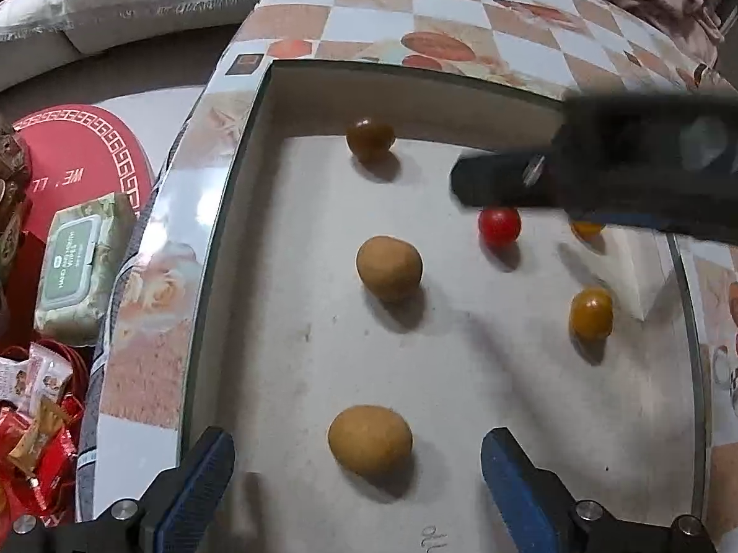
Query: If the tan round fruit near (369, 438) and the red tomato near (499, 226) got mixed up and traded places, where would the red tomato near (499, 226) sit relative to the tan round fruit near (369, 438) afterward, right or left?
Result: Left.
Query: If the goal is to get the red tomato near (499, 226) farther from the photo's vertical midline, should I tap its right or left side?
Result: Left.
